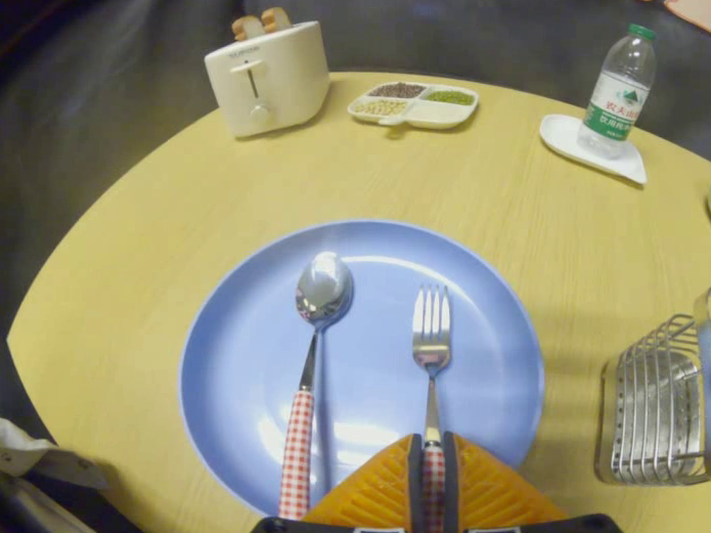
steel fork in view:
yes
deeper object, the point at <410, 191> vs the yellow wooden table at pixel <552, 222>:
the point at <410, 191>
round pale-blue plate position in the image:
<491, 375>
3D dist the point at <159, 348> to the steel spoon at pixel <315, 335>:
150mm
the point at <510, 258> depth (from camera):
237mm
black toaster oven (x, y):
not visible
